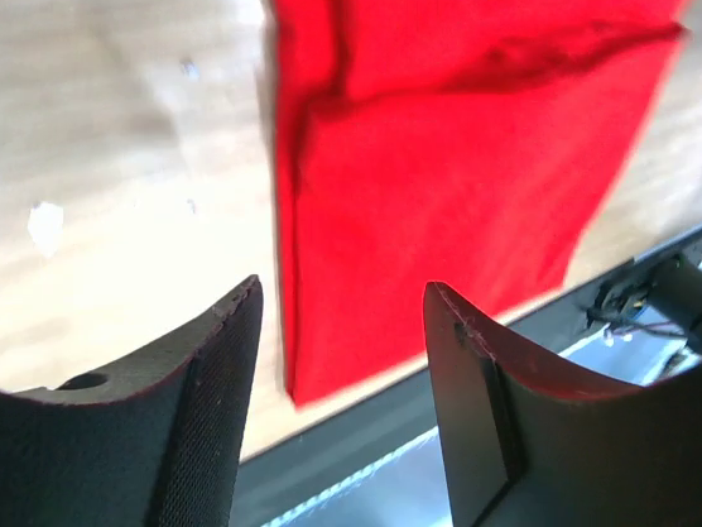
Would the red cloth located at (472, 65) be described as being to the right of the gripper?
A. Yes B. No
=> A. Yes
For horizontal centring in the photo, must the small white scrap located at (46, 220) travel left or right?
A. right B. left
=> A. right
